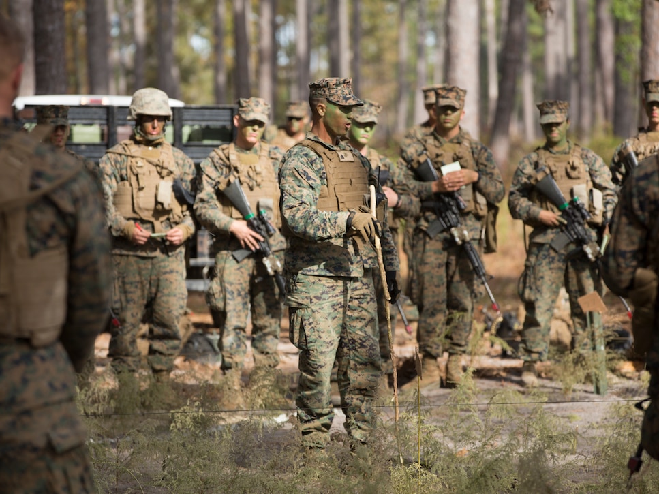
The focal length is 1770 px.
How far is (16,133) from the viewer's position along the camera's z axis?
5813mm

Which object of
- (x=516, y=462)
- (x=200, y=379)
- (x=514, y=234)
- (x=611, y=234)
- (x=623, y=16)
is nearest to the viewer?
(x=611, y=234)

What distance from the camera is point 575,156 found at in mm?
15585

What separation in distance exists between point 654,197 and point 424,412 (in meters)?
4.73

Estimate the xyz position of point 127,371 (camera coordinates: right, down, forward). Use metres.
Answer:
(-1.61, 0.99, 14.15)

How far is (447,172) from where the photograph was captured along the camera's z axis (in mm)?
15344

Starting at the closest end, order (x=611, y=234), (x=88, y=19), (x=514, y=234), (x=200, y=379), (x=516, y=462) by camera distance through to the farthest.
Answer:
(x=611, y=234) < (x=516, y=462) < (x=200, y=379) < (x=514, y=234) < (x=88, y=19)

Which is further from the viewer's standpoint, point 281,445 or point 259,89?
point 259,89

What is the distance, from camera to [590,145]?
44169 millimetres

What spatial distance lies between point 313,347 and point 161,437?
218 centimetres

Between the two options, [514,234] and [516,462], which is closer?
[516,462]

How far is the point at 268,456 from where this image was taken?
10.6 metres

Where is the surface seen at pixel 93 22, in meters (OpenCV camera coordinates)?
(-5.57, -5.31, 41.92)

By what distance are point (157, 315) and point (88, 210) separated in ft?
28.5

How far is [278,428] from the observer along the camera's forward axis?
35.2 ft

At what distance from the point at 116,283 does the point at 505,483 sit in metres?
6.03

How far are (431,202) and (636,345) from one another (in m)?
8.38

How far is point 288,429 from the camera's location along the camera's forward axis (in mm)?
12042

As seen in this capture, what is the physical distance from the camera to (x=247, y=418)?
12.1 metres

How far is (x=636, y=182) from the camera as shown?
278 inches

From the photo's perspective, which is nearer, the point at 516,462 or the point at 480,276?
the point at 516,462

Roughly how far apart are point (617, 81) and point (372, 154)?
1881 inches

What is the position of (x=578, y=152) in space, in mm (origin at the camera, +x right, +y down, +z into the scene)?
(2204, -840, 15702)
